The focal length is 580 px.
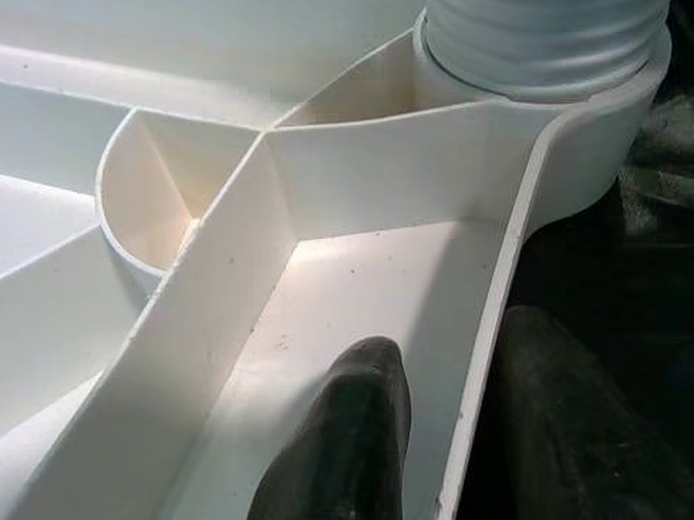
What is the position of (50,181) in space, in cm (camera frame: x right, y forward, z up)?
(-8.3, 17.0, 2.2)

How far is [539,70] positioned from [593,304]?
0.052 metres

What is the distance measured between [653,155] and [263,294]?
0.337ft

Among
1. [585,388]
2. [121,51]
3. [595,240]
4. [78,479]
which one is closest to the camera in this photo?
[585,388]

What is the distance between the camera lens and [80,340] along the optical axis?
128mm

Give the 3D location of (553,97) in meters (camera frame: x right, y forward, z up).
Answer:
(0.040, 0.110, 0.031)

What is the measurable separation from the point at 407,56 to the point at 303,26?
0.148 feet

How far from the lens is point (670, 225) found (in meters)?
0.131

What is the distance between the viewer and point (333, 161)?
128mm

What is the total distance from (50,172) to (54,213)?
1.2 cm

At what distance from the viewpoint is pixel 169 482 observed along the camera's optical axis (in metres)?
0.115

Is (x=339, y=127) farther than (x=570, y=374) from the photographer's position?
Yes

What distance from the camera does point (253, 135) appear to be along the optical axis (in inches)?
5.18

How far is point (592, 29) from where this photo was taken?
10.0cm

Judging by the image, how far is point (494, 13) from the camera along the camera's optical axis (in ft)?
0.337

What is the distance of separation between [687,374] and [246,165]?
0.322 ft

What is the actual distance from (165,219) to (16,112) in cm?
5.5

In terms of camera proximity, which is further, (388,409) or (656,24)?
(656,24)

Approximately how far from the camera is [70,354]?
12.8 cm

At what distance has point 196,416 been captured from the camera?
0.119 m

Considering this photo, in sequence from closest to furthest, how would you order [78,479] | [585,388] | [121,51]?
1. [585,388]
2. [78,479]
3. [121,51]

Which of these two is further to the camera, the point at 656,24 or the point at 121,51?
the point at 121,51

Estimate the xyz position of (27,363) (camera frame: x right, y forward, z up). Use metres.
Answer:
(-0.066, 0.123, -0.021)
